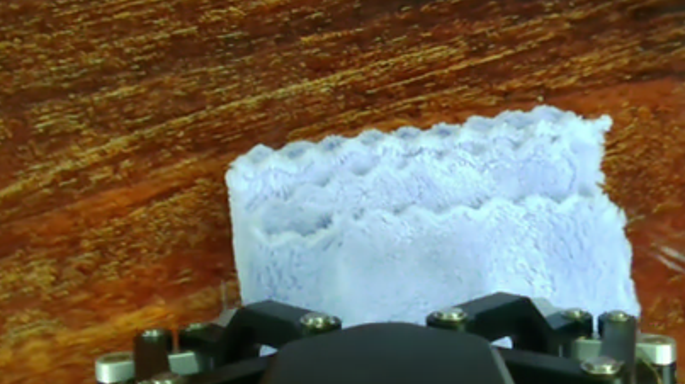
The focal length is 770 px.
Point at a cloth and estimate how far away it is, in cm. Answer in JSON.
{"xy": [410, 220], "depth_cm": 27.6}
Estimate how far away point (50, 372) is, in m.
0.296
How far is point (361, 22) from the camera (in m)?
0.300
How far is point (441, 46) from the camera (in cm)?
30.4
